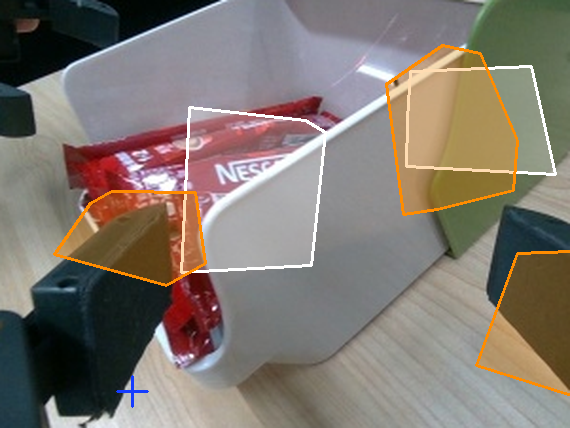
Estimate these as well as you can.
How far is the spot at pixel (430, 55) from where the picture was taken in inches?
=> 6.9
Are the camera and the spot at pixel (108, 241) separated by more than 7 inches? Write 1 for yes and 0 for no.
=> 0
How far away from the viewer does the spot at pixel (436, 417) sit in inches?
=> 6.2
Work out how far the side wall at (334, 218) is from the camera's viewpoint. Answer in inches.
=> 5.2
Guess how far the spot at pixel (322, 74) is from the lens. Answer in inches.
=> 9.4
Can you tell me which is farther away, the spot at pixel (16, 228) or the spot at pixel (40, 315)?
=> spot at pixel (16, 228)
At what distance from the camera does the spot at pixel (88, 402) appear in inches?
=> 2.6
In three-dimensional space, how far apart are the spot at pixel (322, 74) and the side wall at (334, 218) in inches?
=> 5.4
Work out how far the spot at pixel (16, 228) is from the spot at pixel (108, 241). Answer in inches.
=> 10.4
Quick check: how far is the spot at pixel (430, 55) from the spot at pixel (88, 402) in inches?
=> 6.8
